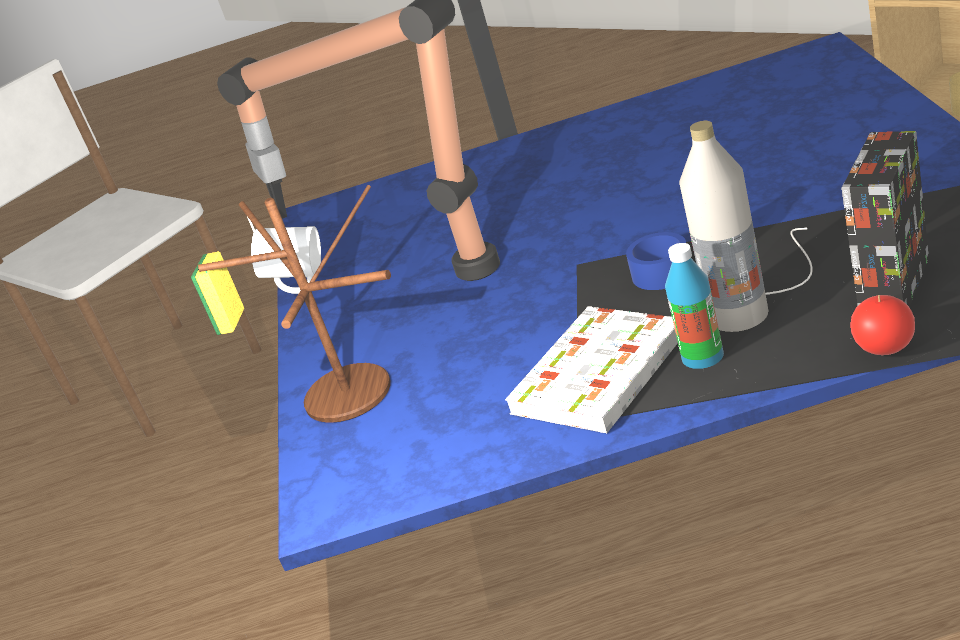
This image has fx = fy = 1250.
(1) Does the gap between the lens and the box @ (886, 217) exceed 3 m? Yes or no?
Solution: No.
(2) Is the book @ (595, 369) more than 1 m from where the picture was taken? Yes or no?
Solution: Yes.
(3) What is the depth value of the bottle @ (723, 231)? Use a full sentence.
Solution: The distance between the lens and the bottle @ (723, 231) is 1.7 m.
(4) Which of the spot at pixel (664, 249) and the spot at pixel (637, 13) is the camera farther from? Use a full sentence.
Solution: Checking the spot at pixel (664, 249) against the spot at pixel (637, 13), the farther from the camera turns out to be the spot at pixel (637, 13).
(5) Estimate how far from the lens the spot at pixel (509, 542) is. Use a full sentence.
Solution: The distance from the camera to the spot at pixel (509, 542) is 2.5 m.
